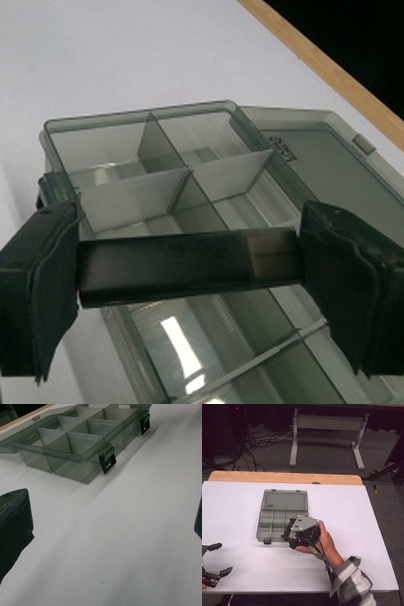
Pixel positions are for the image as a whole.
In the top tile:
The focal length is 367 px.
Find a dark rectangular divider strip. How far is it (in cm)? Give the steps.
Location: (186, 268)
Edge pixels: (78, 275), (301, 258)
Span in pixels = √((301 - 78)² + (275 - 258)²) = 224 px
Actual span ≈ 5.2 cm
Distance from the camera = focal length × actual span / span in pixels = 367 × 5.2 / 224 = 8.5 cm
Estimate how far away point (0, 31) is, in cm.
30.6
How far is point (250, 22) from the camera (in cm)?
45.2
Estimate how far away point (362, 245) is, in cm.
6.9
